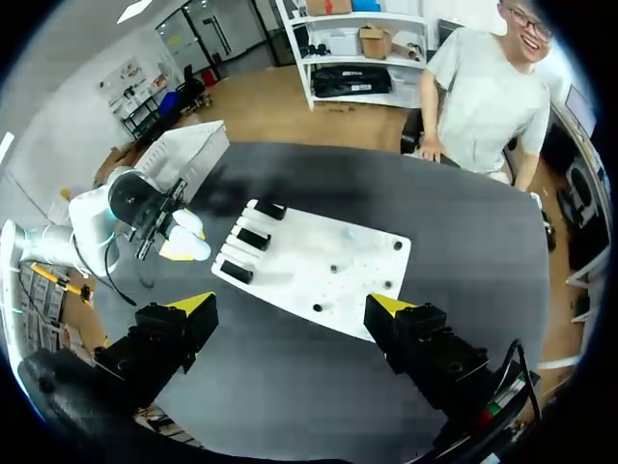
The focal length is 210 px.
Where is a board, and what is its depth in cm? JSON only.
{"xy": [319, 266], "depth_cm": 29.6}
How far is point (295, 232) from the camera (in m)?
0.333
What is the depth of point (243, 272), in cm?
30.0
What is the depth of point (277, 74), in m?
2.725
